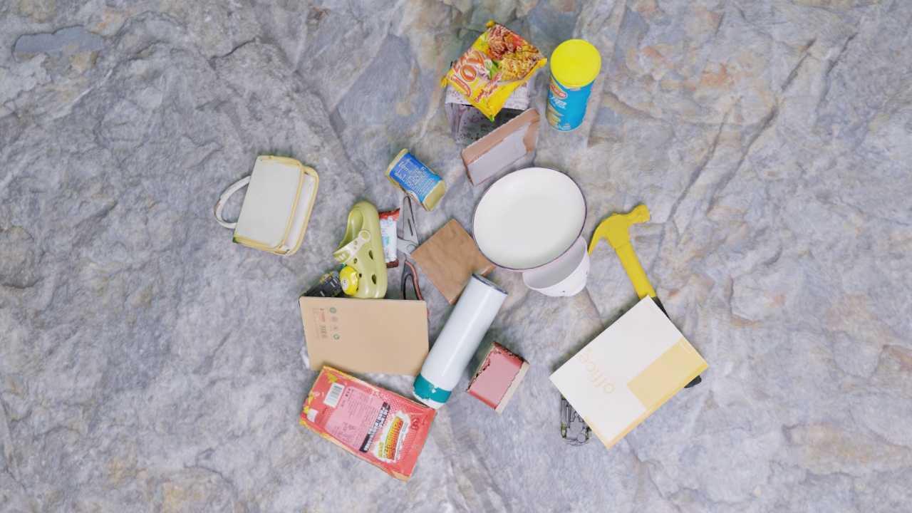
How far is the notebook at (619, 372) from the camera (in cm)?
102.9
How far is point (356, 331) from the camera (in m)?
1.071
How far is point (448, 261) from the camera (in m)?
1.084
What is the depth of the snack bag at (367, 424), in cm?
107.3
